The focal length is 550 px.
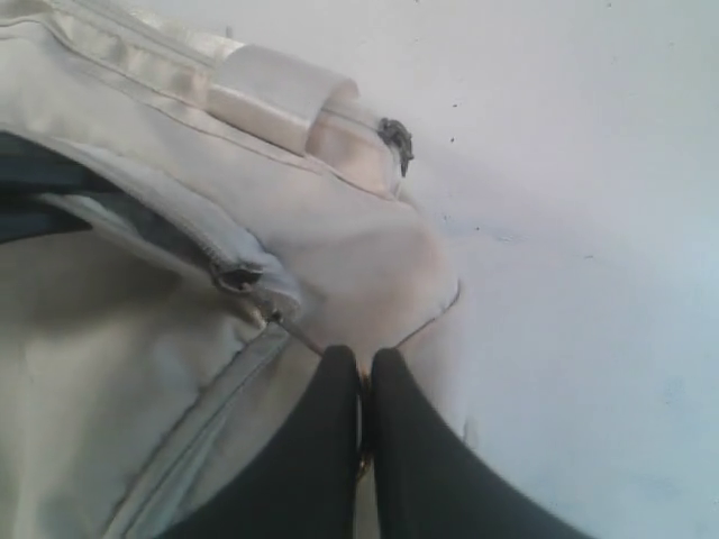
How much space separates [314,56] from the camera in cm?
35.0

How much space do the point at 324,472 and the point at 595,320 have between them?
0.299m

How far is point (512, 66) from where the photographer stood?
1.172ft

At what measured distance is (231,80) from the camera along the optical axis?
0.202 metres

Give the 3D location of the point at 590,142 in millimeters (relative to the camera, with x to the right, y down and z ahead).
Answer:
(147, -66, 352)

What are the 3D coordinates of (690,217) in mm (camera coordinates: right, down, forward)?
(208, -18, 349)

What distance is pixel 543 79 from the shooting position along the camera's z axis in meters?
0.357

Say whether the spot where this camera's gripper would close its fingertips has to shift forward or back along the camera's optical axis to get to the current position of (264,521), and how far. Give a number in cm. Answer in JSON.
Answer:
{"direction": "back", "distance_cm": 5.9}

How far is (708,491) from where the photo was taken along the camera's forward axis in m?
0.321

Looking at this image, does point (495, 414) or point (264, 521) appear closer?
point (264, 521)

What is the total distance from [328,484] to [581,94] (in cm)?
34.5

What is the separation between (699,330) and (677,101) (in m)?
0.147

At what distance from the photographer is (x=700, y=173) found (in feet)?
1.163

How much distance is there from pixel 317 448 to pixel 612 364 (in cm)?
29.8

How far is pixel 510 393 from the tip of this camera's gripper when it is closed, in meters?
0.226

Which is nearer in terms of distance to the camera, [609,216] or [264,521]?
[264,521]

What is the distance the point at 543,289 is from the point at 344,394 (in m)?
0.265

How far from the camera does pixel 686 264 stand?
0.343m

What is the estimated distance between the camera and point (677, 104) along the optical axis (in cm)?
36.2

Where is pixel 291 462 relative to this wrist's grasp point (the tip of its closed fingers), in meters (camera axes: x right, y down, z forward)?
(-0.010, -0.005, -0.045)

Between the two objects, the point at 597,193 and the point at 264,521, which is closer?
the point at 264,521

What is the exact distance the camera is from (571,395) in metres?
0.324

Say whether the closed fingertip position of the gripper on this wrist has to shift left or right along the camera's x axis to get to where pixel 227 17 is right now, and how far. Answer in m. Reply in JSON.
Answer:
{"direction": "left", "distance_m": 0.084}

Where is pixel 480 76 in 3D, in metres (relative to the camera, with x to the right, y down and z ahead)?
(0.078, -0.108, 0.354)

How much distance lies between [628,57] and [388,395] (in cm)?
35.3
